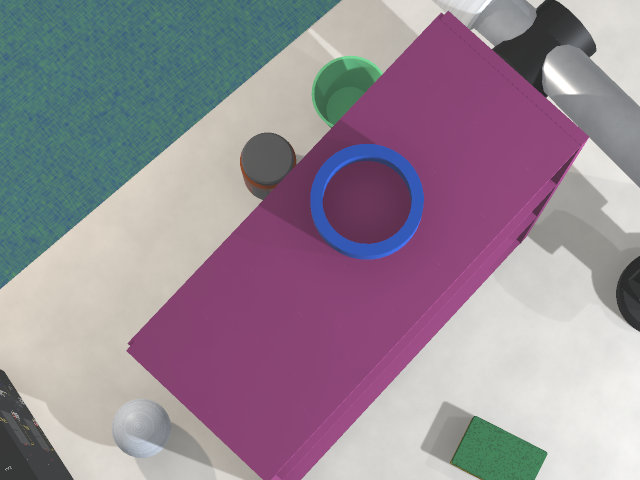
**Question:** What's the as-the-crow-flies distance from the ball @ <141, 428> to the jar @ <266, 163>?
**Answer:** Approximately 1.1 feet.

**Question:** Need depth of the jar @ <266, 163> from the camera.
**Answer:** Approximately 7.1 feet.

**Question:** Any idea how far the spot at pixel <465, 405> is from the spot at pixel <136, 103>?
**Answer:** Approximately 3.1 feet.

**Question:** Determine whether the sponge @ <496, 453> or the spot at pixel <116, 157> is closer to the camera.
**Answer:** The sponge @ <496, 453>.

